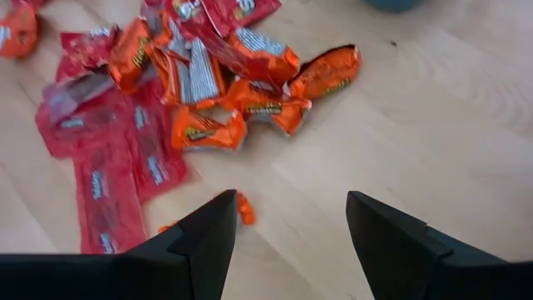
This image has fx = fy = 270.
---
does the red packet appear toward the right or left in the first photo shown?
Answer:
Left
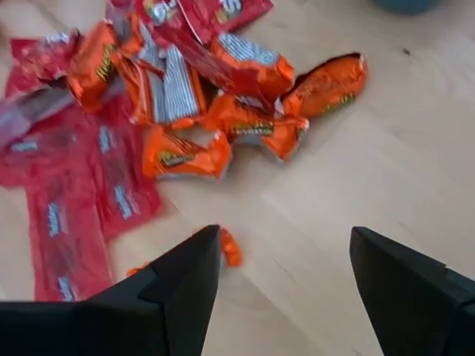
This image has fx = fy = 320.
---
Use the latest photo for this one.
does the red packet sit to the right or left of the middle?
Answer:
Left
